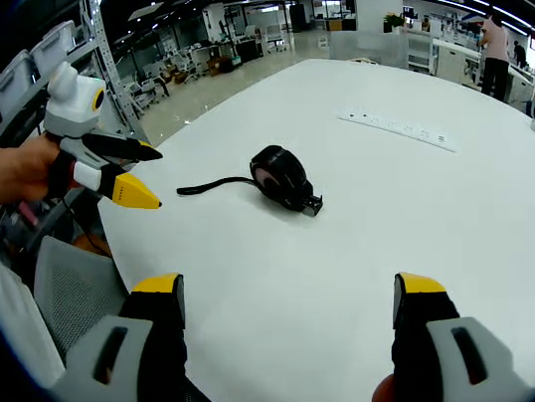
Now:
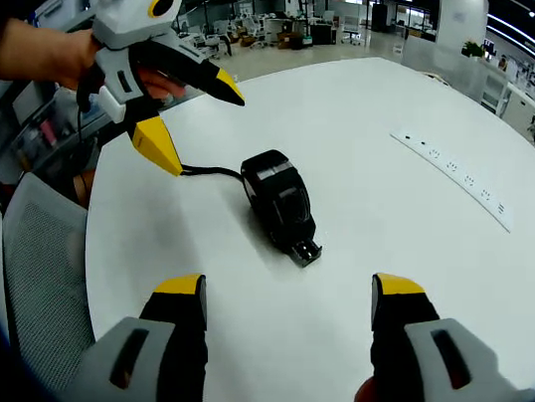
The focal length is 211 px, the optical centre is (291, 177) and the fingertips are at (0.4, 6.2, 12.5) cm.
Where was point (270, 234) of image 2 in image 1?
[286, 201]
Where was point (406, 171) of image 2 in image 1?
[358, 138]
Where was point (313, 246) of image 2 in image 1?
[315, 198]
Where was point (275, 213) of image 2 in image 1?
[288, 182]
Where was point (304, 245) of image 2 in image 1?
[309, 201]
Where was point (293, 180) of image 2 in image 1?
[291, 157]
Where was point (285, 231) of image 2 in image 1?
[297, 193]
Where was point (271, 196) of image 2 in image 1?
[282, 172]
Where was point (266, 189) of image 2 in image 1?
[278, 168]
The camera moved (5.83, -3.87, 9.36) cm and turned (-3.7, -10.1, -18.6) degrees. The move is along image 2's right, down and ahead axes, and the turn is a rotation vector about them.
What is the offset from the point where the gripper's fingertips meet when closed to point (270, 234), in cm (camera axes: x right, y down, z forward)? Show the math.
Same point in image 1: (286, 201)
Lens distortion: small
Corrected for the turn = (286, 201) rotated by (3.7, 10.1, 18.6) degrees = (317, 191)
Shift in x = 317 - 270 = 47 px
Pixels from centre = 317 - 291 = 26 px
Depth = (focal length * move right - pixels from centre * move ahead) / shift = (211 * 5.83 - 26 * 9.36) / 47 = (1230.13 - 243.36) / 47 = 986.77 / 47 = 21.0 cm
Right of the camera = (x - centre x) * depth / focal length = (270 - 291) * 21.0 / 211 = -2.1 cm
Down from the camera = (y - centre y) * depth / focal length = (234 - 177) * 21.0 / 211 = 5.7 cm
Offset = (right, down, depth) - fingertips = (-2.1, 5.7, 21.0) - (0.4, 6.2, 12.5) = (-2.5, -0.5, 8.5) cm
Between the fingers? no
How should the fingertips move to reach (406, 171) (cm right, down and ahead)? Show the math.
Same point in image 1: (358, 138)
Lens distortion: too large to triangulate
Depth by eye ~ 29.9 cm
Right of the camera ~ 18.2 cm
Down from the camera ~ -1.0 cm
Offset = (right, down, depth) - fingertips = (18.2, -1.0, 29.9) - (0.4, 6.2, 12.5) = (17.8, -7.2, 17.4) cm
Between the fingers? no
